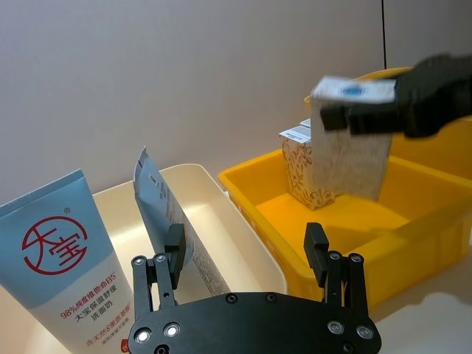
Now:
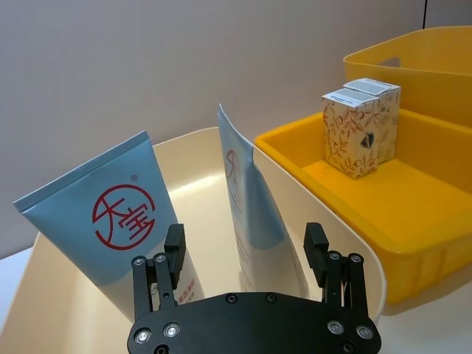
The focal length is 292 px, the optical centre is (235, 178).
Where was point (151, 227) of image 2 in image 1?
[83, 254]
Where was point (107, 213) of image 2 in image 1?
[37, 241]
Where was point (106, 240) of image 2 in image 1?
[35, 265]
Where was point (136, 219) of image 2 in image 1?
[67, 247]
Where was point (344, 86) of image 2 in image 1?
[300, 124]
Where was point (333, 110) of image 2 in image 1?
[288, 146]
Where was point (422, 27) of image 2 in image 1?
[384, 67]
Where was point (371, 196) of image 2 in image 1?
[325, 226]
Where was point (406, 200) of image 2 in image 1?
[357, 229]
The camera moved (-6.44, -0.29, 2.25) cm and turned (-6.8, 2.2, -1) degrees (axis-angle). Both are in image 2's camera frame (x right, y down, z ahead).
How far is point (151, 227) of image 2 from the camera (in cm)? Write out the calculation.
Match in image 1: (83, 254)
Lens distortion: small
Corrected for the turn = (83, 254) rotated by (6.8, -2.2, 1) degrees = (71, 216)
Parallax in x = 71 - 151 = -80 px
Pixels from centre = 71 - 235 = -164 px
Depth = (focal length * move right - pixels from centre * move ahead) / parallax = (292 * (-6.44) - (-164) * 2.25) / (-80) = (-1880.48 - (-369)) / (-80) = -1511.48 / (-80) = 18.9 cm
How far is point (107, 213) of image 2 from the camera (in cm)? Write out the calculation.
Match in image 1: (37, 241)
Lens distortion: small
Corrected for the turn = (37, 241) rotated by (6.8, -2.2, 1) degrees = (23, 203)
Parallax in x = 23 - 107 = -84 px
Pixels from centre = 23 - 235 = -212 px
Depth = (focal length * move right - pixels from centre * move ahead) / parallax = (292 * (-6.44) - (-212) * 2.25) / (-84) = (-1880.48 - (-477)) / (-84) = -1403.48 / (-84) = 16.7 cm
